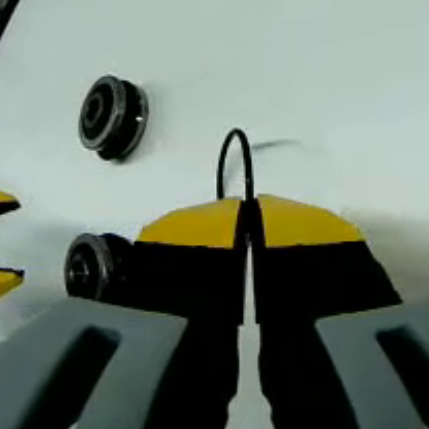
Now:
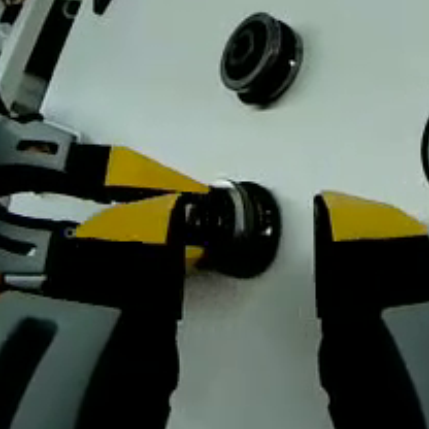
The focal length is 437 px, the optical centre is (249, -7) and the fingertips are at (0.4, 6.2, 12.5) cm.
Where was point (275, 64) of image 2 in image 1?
[123, 124]
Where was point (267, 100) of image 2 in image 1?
[121, 155]
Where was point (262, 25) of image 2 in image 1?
[109, 88]
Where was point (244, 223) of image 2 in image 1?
[106, 272]
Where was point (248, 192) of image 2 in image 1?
[108, 244]
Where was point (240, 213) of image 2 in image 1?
[102, 262]
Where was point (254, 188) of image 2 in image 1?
[114, 239]
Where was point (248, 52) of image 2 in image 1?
[98, 114]
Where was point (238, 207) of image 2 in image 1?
[100, 257]
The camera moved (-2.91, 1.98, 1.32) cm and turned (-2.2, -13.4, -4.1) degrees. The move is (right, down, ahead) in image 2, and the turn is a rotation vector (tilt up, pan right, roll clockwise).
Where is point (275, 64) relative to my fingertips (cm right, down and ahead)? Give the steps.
Match in image 1: (123, 124)
Lens distortion: too large to triangulate
Depth by eye ≈ 19.3 cm
Right of the camera = (x − centre x) × depth ÷ focal length = (275 − 249) × 19.3 ÷ 437 = 1.1 cm
Down from the camera = (y − centre y) × depth ÷ focal length = (64 − (-7)) × 19.3 ÷ 437 = 3.1 cm
Offset = (right, down, depth) − fingertips = (1.1, 3.1, 19.3) − (0.4, 6.2, 12.5) = (0.7, -3.1, 6.8) cm
Is that point where the fingertips would close? no
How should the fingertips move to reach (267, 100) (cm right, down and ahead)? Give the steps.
Match in image 1: (121, 155)
Lens distortion: too large to triangulate
Depth by eye ≈ 20.2 cm
Right of the camera = (x − centre x) × depth ÷ focal length = (267 − 249) × 20.2 ÷ 437 = 0.8 cm
Down from the camera = (y − centre y) × depth ÷ focal length = (100 − (-7)) × 20.2 ÷ 437 = 4.9 cm
Offset = (right, down, depth) − fingertips = (0.8, 4.9, 20.2) − (0.4, 6.2, 12.5) = (0.4, -1.3, 7.7) cm
Is that point where the fingertips would close? no
